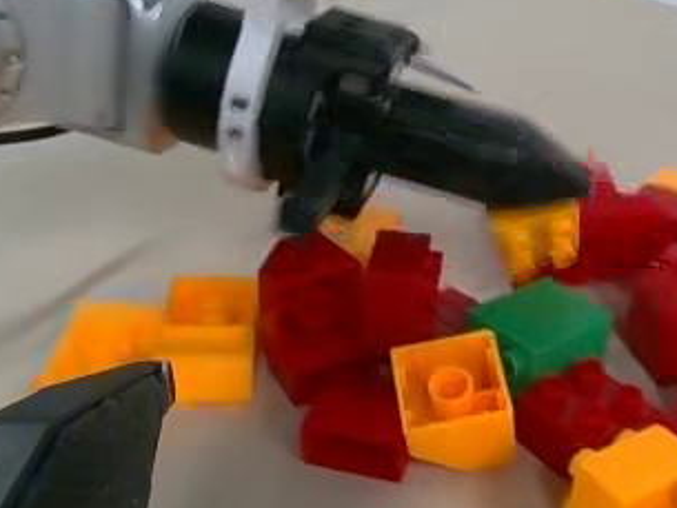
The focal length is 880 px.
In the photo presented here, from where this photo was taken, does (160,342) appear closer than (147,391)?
No

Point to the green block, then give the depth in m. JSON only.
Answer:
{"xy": [540, 329], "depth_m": 0.276}

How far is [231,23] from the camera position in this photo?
0.287m

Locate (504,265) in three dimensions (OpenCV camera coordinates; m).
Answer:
(0.073, 0.005, 0.377)

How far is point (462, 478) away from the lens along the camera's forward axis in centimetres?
26.3

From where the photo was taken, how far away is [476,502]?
254 millimetres

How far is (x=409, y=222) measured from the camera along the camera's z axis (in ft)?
1.338

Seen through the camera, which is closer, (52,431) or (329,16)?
(52,431)

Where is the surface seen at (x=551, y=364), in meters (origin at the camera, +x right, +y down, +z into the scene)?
(0.068, 0.035, 0.273)

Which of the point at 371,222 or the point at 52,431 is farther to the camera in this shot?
the point at 371,222

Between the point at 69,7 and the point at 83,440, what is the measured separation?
0.219 m

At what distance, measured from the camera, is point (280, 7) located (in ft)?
0.890

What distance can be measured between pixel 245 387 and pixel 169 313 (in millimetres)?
41

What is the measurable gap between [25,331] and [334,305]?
0.128 meters

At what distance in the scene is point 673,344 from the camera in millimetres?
294

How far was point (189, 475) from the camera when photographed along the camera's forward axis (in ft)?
0.878

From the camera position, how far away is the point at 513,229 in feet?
0.988
